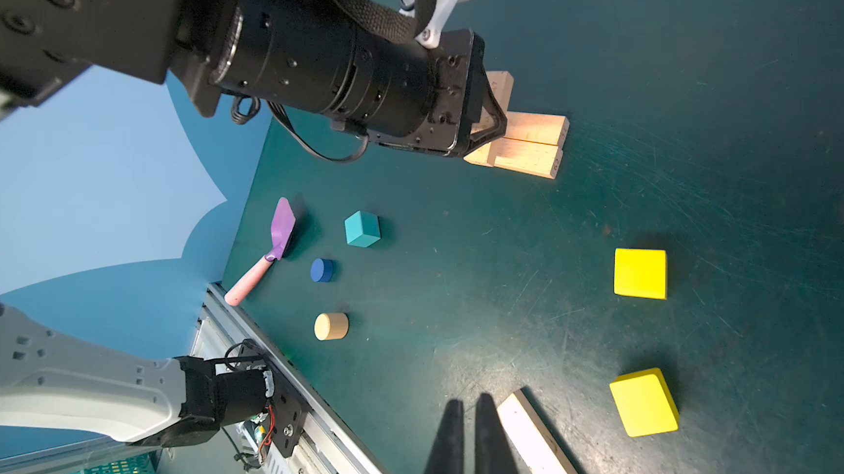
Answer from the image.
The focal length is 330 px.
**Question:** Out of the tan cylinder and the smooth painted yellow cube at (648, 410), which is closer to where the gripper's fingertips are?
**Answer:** the smooth painted yellow cube

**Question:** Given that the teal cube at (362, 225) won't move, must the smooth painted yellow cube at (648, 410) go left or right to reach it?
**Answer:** left

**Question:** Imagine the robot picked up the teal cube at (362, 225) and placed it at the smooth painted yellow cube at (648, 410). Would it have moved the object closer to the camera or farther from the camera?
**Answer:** closer

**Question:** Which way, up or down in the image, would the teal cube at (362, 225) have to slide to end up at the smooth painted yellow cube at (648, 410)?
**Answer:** down

